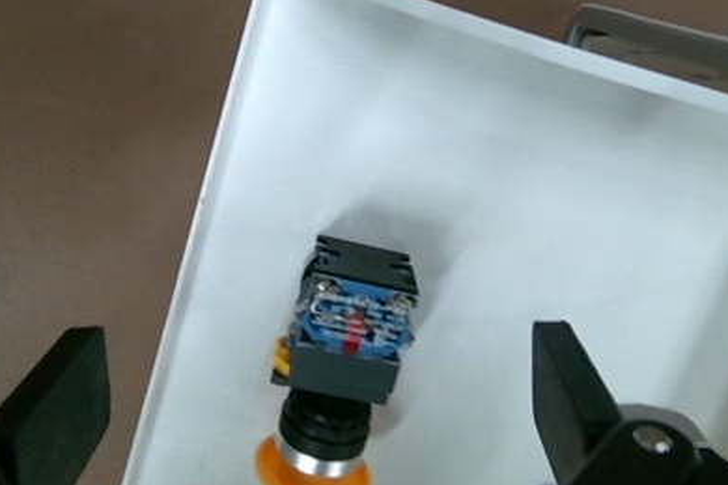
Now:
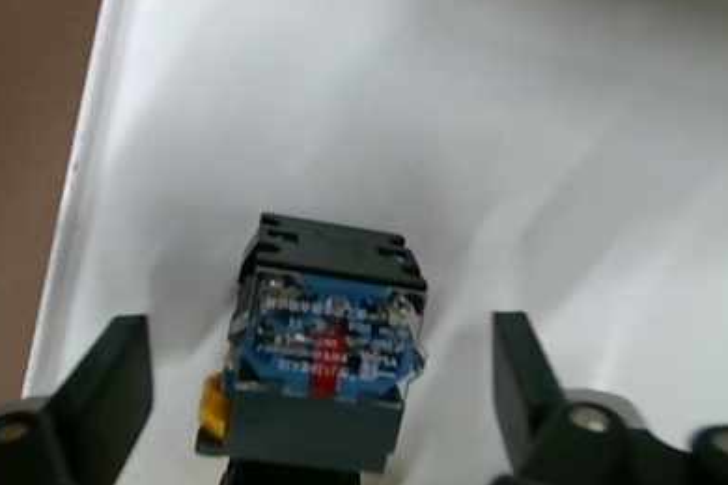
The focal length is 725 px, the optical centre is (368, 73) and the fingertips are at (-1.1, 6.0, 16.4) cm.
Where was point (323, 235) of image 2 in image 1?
[356, 253]
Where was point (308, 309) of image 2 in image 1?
[343, 300]
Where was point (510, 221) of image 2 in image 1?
[484, 250]
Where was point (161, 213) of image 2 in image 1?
[255, 230]
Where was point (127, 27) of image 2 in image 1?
[239, 113]
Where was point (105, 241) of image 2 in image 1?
[216, 246]
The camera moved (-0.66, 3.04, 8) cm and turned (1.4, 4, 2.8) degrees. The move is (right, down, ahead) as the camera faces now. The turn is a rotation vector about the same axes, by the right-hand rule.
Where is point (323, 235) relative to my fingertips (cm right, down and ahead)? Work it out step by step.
In image 1: (356, 253)
Lens distortion: small
With the camera's turn undone = (356, 253) rotated by (-1.4, -4, -2.8) degrees = (314, 274)
Shift in y = 274 - 235 = 39 px
Pixels from centre = 274 - 73 = 201 px
Depth = (focal length × move down - pixels from centre × move ahead) / shift = (725 × 3.04 - 201 × 8) / 39 = (2204 - 1608) / 39 = 596 / 39 = 15.3 cm
Right of the camera = (x - centre x) × depth / focal length = (323 - 368) × 15.3 / 725 = -0.9 cm
Down from the camera = (y - centre y) × depth / focal length = (235 - 73) × 15.3 / 725 = 3.4 cm
Offset = (right, down, depth) - fingertips = (-0.9, 3.4, 15.3) - (-1.1, 6.0, 16.4) = (0.2, -2.6, -1.1) cm
Between the fingers? no
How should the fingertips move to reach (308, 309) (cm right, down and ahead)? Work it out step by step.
In image 1: (343, 300)
Lens distortion: small
With the camera's turn undone = (343, 300) rotated by (-1.4, -4, -2.8) degrees = (303, 323)
Shift in y = 323 - 309 = 14 px
Pixels from centre = 323 - 73 = 250 px
Depth = (focal length × move down - pixels from centre × move ahead) / shift = (725 × 3.04 - 250 × 8) / 14 = (2204 - 2000) / 14 = 204 / 14 = 14.6 cm
Right of the camera = (x - centre x) × depth / focal length = (308 - 368) × 14.6 / 725 = -1.2 cm
Down from the camera = (y - centre y) × depth / focal length = (309 - 73) × 14.6 / 725 = 4.8 cm
Offset = (right, down, depth) - fingertips = (-1.2, 4.8, 14.6) - (-1.1, 6.0, 16.4) = (-0.1, -1.2, -1.8) cm
Between the fingers? maybe
